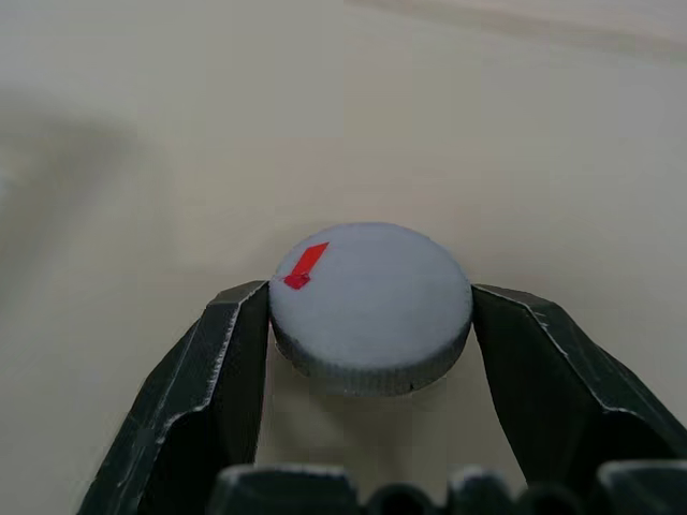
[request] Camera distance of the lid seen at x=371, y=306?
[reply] ~9.0 cm.
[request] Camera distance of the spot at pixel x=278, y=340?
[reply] ~9.2 cm.
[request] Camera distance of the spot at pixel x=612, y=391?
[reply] ~6.1 cm.
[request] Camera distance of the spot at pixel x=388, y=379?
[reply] ~8.3 cm.
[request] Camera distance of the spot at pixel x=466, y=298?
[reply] ~9.2 cm.
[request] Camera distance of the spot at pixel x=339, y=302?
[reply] ~9.1 cm.
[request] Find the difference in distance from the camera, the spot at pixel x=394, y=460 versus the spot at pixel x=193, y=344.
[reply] ~3.1 cm.
